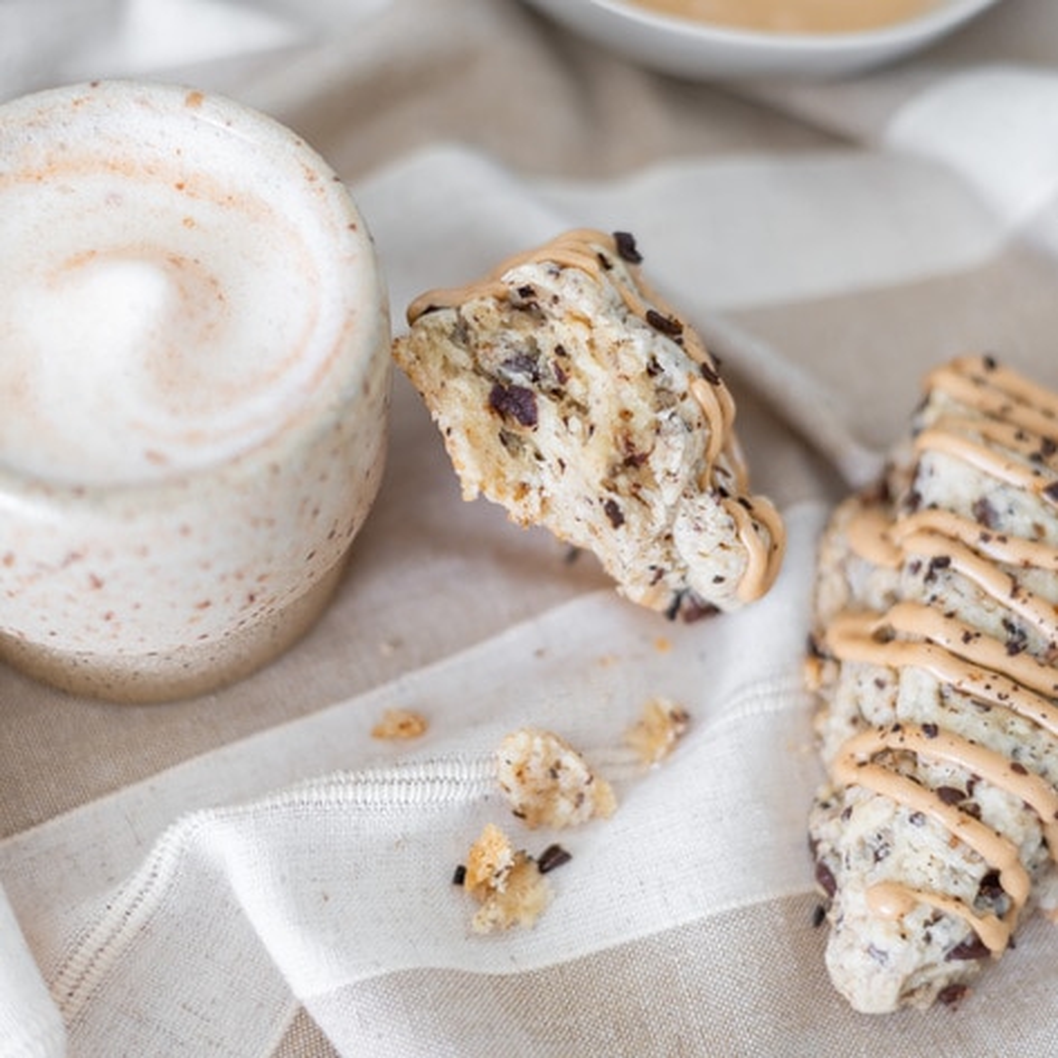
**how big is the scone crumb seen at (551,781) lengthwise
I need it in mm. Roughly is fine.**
Taking its longest dimension, the scone crumb seen at (551,781) measures about 22 mm.

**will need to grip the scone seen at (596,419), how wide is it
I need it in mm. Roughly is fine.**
The width across the scone seen at (596,419) works out to 43 mm.

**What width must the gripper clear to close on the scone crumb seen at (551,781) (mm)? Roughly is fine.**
Width-wise, the scone crumb seen at (551,781) comes in at 15 mm.

